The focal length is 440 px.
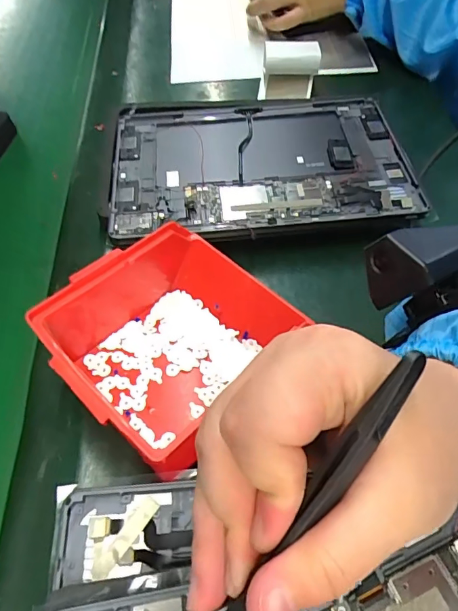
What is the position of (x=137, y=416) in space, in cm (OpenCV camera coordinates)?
(-5.9, 7.2, 28.4)

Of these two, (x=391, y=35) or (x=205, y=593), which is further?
(x=391, y=35)

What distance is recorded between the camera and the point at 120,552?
20.2cm

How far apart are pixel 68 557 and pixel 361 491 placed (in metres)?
0.15

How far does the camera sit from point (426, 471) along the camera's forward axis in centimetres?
13.0

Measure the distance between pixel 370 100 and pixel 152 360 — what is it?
1.083 feet

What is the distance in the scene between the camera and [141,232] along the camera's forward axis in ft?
1.14

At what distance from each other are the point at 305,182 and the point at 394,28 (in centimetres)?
25.2

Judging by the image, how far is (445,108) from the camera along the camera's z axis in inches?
19.94

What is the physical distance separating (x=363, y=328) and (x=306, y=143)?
18.6cm

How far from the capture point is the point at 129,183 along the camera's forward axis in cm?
37.6

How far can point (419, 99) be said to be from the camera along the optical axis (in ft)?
1.66

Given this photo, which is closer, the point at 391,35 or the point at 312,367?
the point at 312,367

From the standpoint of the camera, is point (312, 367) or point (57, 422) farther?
point (57, 422)

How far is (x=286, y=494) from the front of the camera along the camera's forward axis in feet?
0.41

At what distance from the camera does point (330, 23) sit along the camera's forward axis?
20.88 inches

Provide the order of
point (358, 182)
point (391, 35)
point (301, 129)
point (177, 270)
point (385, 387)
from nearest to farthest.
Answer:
point (385, 387), point (177, 270), point (358, 182), point (301, 129), point (391, 35)

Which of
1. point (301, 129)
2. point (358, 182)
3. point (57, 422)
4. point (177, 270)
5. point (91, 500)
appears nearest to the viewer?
point (91, 500)

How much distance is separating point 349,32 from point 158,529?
575 millimetres

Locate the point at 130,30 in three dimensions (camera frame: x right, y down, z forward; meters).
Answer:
(-0.125, -0.348, 0.559)

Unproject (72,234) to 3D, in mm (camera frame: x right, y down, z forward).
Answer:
(-135, -61, 381)

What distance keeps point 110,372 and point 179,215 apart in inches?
5.30

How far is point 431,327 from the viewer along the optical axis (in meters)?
0.19
